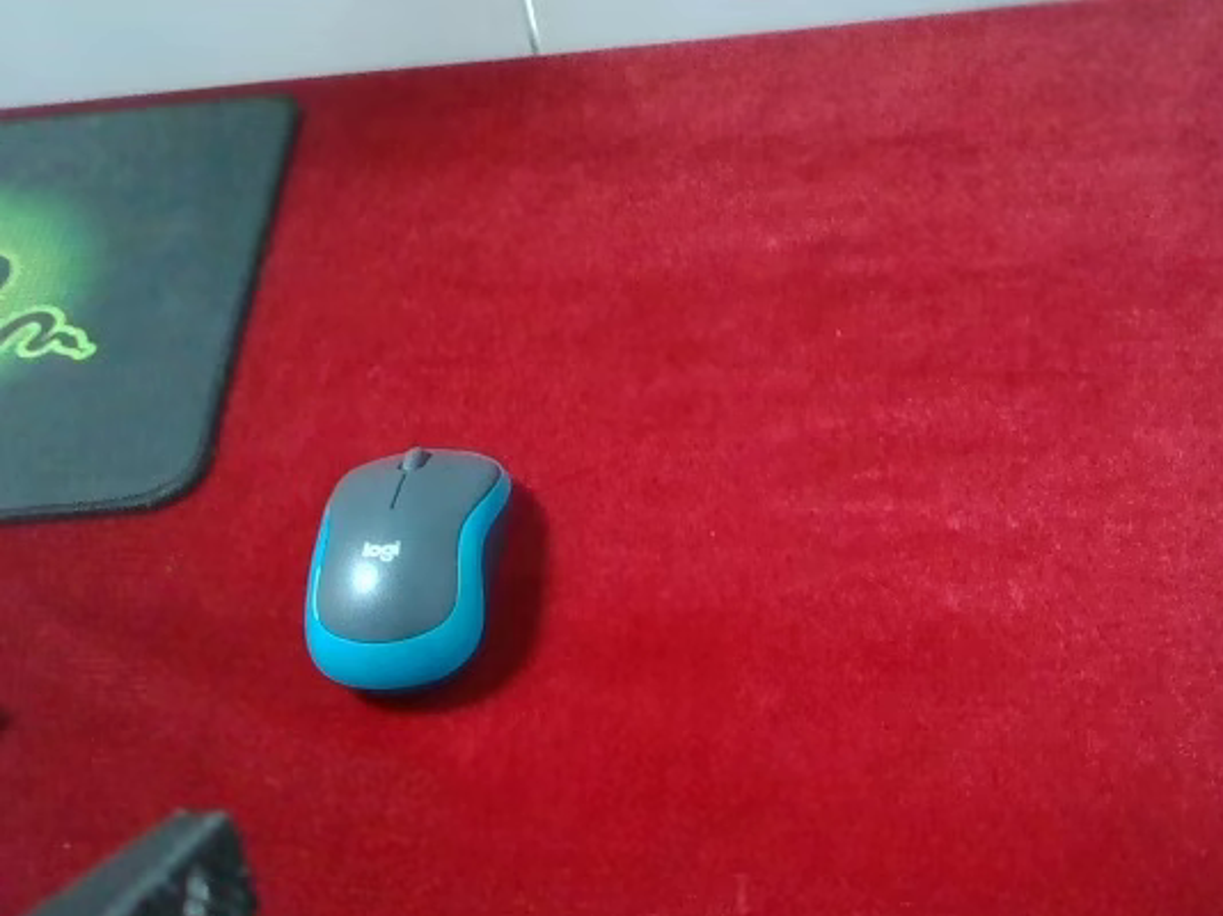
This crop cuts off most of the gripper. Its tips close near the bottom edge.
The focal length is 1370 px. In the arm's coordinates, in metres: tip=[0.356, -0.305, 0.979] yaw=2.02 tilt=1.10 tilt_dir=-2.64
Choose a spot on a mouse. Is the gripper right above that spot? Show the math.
Mouse: at (408, 537)
Spot straight below the gripper: below the picture
Gap right in the picture ≈ -0.122 m
Gap up in the picture ≈ 0.225 m
Picture right, in the arm's axes = (cos(yaw), sin(yaw)) = (cos(2.02), sin(2.02)) = (-0.434, 0.901)
Picture up, in the arm's axes = (-sin(yaw), cos(yaw)) = (-0.901, -0.434)
Move = gap right × picture right + gap up × picture up = -0.122 × (-0.434, 0.901) + 0.225 × (-0.901, -0.434) = (-0.150, -0.208) m
Goal = tip + move = (0.356, -0.305) + (-0.150, -0.208) = (0.206, -0.513) m
Distance to move = √((-0.150)² + (-0.208)²) = 0.256 m
Lined up (within 0.02 m)? 0.256 ≥ 0.02, so no
